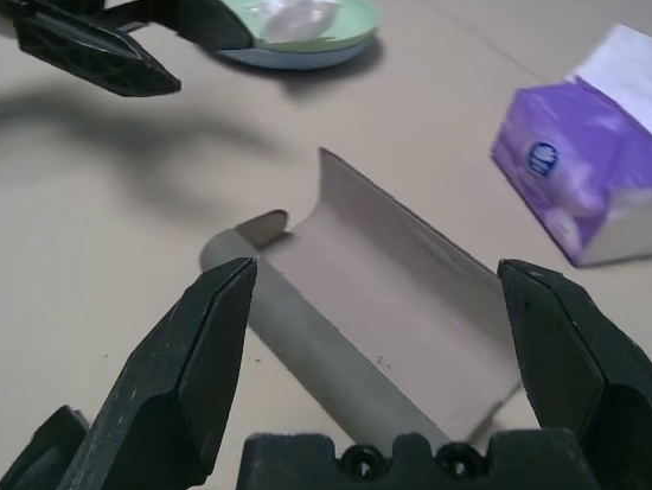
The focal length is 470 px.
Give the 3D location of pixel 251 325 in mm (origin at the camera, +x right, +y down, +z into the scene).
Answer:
(-37, 40, 232)

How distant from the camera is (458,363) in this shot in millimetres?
238

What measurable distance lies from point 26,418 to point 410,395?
0.547ft

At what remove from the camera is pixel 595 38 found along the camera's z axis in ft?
1.892

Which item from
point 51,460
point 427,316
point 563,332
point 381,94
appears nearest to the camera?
point 563,332

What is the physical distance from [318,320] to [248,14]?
0.379 meters

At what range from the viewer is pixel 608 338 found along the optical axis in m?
0.085

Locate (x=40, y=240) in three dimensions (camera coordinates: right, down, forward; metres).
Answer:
(-0.159, -0.003, 0.259)

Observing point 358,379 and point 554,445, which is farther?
point 358,379

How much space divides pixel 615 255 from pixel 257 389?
224 mm

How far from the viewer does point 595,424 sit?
0.261ft

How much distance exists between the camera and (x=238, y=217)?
11.39 inches

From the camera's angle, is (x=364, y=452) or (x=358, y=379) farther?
(x=358, y=379)

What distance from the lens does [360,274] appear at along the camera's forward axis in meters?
0.269

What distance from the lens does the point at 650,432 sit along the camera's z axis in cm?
7.0

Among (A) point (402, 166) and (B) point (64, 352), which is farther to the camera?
(A) point (402, 166)

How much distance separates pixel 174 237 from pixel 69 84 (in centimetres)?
19.2

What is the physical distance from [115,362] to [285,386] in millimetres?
79

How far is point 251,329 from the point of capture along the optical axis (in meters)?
0.234

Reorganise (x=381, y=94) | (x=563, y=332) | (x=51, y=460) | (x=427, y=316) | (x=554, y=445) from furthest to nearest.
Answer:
(x=381, y=94) → (x=427, y=316) → (x=51, y=460) → (x=563, y=332) → (x=554, y=445)

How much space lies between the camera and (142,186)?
29.8 centimetres

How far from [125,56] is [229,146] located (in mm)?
123

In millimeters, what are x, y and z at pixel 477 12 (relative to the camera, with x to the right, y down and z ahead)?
(193, -298, 589)
